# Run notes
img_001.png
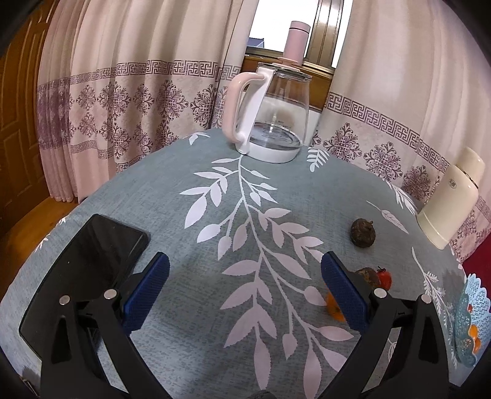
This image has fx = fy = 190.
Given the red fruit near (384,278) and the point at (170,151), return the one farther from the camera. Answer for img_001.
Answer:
the point at (170,151)
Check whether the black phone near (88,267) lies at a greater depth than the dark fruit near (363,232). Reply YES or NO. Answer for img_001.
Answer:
NO
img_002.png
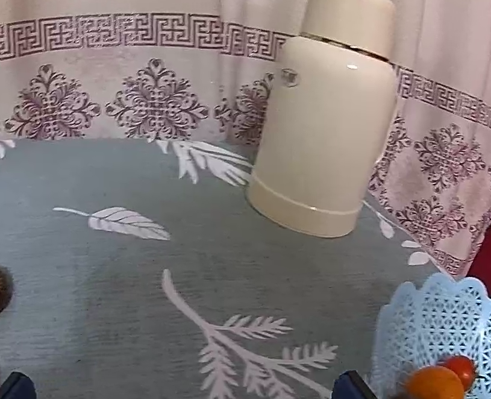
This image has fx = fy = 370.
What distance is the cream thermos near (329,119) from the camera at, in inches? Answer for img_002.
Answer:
12.8 in
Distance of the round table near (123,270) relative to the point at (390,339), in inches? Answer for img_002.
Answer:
7.4 in
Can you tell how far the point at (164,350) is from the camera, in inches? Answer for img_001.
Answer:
3.7 in
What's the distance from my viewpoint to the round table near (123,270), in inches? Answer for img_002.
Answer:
9.9 in
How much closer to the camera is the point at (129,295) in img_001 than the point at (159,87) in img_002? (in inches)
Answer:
17.6 in
